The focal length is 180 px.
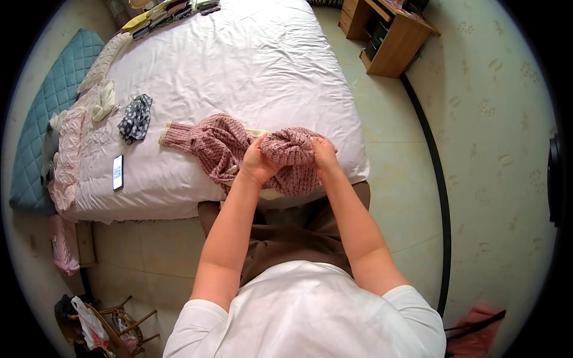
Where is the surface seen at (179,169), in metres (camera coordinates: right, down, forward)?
(-0.372, -0.043, 0.596)

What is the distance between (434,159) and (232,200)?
5.200 feet

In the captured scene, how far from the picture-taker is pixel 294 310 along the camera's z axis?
0.703 feet

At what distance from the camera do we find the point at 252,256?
1.681 ft

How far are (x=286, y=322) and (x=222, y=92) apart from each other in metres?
0.770

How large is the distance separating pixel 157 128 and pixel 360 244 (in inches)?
32.84

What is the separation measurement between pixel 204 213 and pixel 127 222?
0.980m

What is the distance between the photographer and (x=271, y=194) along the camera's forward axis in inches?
23.66

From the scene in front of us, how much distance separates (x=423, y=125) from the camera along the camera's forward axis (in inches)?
47.98

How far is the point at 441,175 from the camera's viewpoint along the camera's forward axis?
1.077m

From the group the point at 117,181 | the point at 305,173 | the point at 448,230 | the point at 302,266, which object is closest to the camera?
the point at 302,266

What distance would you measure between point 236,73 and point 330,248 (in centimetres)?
77.7

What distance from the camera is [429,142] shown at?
3.866 ft

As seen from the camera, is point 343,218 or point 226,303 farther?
point 343,218

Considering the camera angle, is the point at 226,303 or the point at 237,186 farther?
the point at 237,186

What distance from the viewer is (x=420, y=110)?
1220mm

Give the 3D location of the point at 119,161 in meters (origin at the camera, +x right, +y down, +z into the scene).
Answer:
(-0.746, -0.091, 0.597)

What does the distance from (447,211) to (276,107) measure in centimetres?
149.4

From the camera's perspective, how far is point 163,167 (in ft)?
1.942

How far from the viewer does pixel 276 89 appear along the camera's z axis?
0.664 meters

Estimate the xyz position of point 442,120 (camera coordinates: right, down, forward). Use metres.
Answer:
(1.324, -0.497, 1.014)

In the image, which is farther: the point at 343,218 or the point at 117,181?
the point at 117,181

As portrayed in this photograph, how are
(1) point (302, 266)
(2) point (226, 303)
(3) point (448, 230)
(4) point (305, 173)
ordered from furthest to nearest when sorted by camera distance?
(3) point (448, 230) → (4) point (305, 173) → (1) point (302, 266) → (2) point (226, 303)
